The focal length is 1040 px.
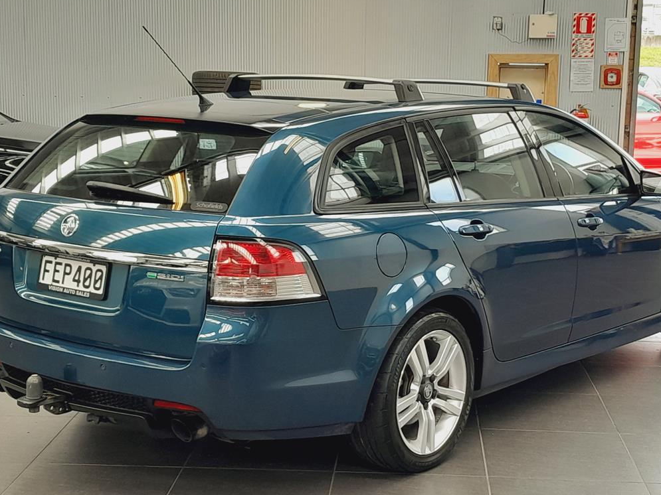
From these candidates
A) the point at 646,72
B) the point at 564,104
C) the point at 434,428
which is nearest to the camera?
the point at 434,428

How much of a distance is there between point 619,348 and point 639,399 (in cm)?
92

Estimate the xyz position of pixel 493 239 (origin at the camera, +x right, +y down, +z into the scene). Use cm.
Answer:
(65, -3, 410)

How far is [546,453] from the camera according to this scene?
4.18 meters

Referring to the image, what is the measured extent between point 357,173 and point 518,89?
154 centimetres

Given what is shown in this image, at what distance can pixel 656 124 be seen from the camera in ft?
47.8

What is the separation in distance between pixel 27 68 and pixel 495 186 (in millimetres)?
7521

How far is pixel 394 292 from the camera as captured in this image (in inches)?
144

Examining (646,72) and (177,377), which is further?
(646,72)

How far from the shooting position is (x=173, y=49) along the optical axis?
1044cm

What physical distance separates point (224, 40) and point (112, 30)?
1.14m

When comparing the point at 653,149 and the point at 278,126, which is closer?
the point at 278,126

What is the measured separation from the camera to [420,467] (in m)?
3.94

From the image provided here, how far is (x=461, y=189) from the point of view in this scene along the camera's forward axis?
4.11 m

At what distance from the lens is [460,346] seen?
4.03 metres

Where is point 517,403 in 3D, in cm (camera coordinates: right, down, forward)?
(87, 73, 483)

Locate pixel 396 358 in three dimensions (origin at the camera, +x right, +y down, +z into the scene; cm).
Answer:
(24, 40, 371)

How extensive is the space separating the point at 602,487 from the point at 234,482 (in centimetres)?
137

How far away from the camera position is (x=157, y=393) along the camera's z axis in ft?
11.1

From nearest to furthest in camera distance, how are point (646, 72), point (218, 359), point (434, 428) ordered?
1. point (218, 359)
2. point (434, 428)
3. point (646, 72)

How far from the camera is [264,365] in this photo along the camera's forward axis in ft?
11.1

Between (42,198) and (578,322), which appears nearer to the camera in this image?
(42,198)

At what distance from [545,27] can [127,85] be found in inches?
166
